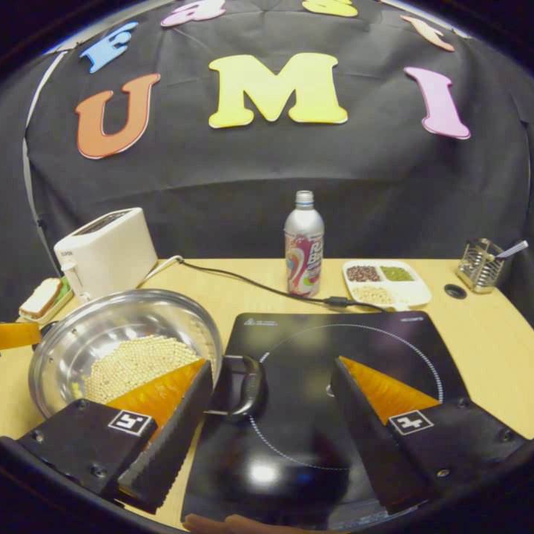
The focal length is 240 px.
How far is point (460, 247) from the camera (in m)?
0.591
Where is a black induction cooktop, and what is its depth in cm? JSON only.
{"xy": [356, 345], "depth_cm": 26.4}
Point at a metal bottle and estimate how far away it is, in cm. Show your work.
Position in the image: (304, 245)
Edge pixels: (285, 242), (322, 244)
Size in the image = √((322 − 285)² + (244 − 242)²) = 37 px
Actual size ≈ 6.2 cm
Distance = focal length × actual size ÷ size in the image = 240 × 6.2 ÷ 37 = 40.2 cm
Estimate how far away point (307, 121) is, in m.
0.485
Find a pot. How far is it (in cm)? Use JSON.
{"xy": [111, 334], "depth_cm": 29.5}
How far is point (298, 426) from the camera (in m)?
0.180
